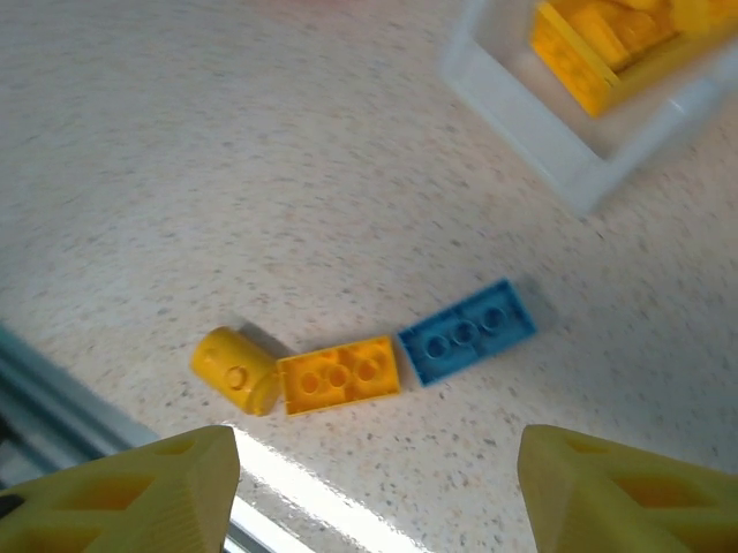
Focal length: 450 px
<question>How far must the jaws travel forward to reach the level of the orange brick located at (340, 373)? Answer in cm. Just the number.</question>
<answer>12.7</answer>
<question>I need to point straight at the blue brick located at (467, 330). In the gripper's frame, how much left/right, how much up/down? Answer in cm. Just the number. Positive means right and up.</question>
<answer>[4.7, -5.2]</answer>
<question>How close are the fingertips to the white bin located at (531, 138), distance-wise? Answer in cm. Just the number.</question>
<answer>19.1</answer>
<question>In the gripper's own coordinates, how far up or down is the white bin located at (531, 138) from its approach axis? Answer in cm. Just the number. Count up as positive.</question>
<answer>3.6</answer>
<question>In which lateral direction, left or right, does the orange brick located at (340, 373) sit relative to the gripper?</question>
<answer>left</answer>
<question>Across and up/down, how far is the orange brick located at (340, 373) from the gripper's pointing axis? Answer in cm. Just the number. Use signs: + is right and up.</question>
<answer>[-1.8, -8.0]</answer>
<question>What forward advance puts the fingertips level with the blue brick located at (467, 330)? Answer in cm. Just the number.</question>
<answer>12.8</answer>
